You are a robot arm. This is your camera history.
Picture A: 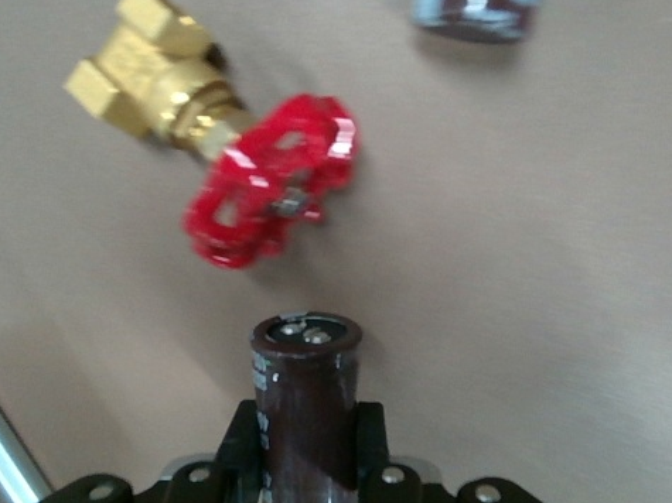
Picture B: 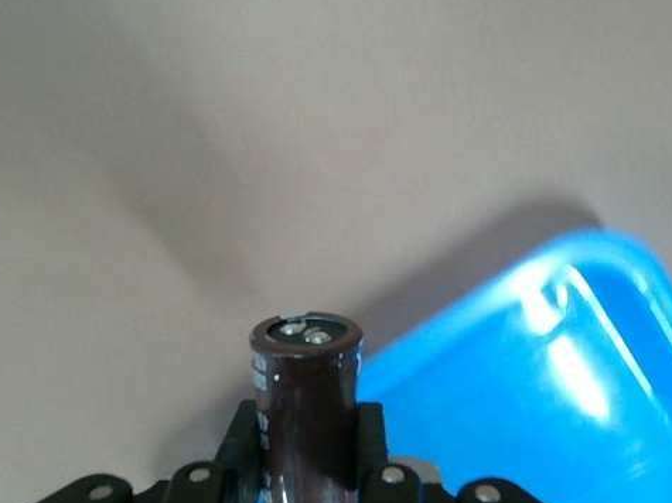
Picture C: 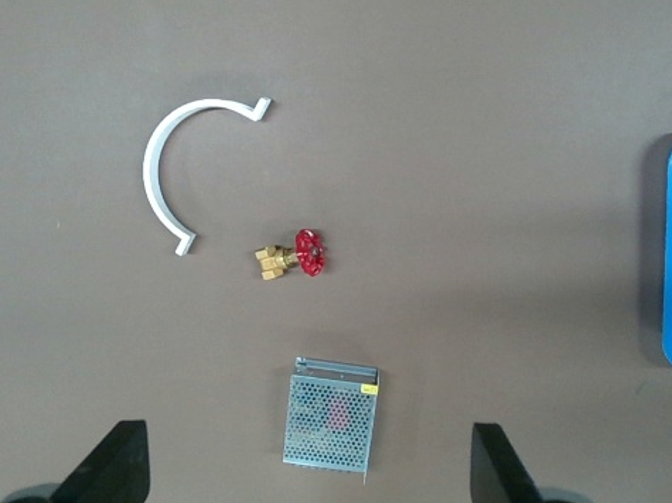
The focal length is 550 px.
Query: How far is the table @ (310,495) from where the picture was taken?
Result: 68.6 cm
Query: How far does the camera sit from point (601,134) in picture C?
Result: 58.5 cm
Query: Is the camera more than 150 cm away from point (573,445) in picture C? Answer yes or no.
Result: No
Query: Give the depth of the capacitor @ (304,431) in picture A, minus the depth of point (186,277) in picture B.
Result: -12.5 cm
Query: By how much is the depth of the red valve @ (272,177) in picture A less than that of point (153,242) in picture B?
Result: 13.6 cm
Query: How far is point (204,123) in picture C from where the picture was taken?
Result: 61.4 cm
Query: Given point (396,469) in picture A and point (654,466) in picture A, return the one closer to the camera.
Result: Point (396,469) in picture A
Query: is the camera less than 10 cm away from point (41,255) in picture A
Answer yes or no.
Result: No
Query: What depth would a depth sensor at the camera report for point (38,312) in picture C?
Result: 66.8 cm
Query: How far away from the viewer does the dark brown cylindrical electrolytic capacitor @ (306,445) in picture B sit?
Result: 13.8 cm
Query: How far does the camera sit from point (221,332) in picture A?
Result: 17.9 cm
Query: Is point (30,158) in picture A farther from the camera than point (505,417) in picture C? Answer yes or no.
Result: No
